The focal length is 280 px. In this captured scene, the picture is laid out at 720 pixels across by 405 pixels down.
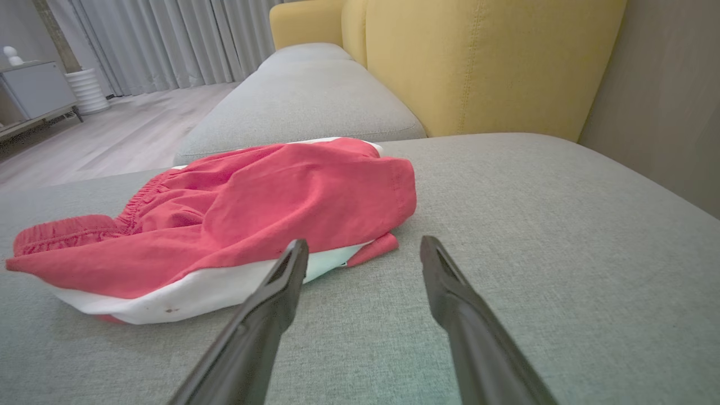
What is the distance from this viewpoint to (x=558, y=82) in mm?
498

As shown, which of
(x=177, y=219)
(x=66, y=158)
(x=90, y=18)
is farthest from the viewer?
(x=90, y=18)

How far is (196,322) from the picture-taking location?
0.173 metres

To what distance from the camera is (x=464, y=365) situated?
6.7 centimetres

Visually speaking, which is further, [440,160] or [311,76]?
[311,76]

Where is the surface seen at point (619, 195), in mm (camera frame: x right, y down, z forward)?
(261, -31, 272)

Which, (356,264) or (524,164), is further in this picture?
(524,164)

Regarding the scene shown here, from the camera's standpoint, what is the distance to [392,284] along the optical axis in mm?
188

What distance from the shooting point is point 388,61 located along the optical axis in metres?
0.939

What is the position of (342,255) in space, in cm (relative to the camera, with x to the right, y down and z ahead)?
(-1.3, 2.0, 19.2)

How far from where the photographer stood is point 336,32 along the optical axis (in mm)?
2329

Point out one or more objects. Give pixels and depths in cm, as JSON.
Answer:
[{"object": "yellow backrest", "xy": [478, 62], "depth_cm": 47.8}]

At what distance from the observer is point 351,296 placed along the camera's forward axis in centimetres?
18.3

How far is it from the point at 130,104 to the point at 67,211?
3260 mm

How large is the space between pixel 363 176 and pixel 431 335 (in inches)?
4.55

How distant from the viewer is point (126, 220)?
0.230 m

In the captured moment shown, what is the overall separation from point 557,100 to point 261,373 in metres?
0.664

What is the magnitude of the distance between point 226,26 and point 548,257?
3.784m
